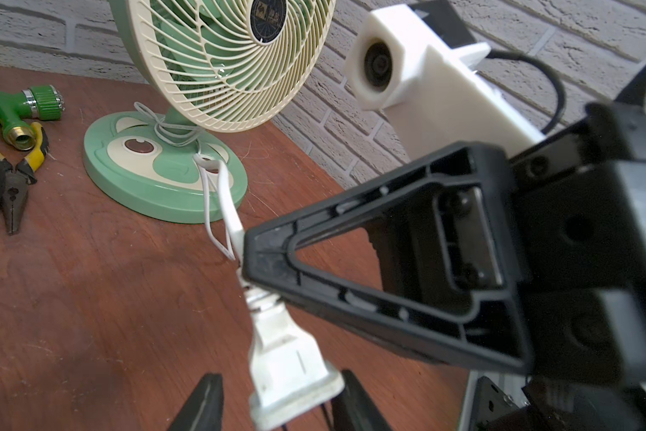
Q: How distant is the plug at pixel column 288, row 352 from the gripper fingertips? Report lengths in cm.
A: 1.6cm
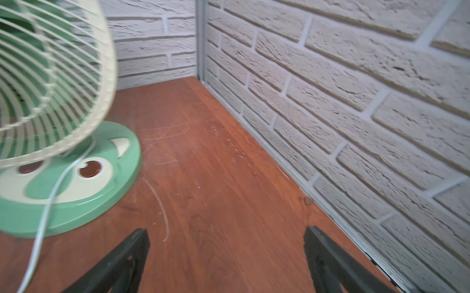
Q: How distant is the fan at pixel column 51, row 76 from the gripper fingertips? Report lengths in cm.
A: 27.9cm
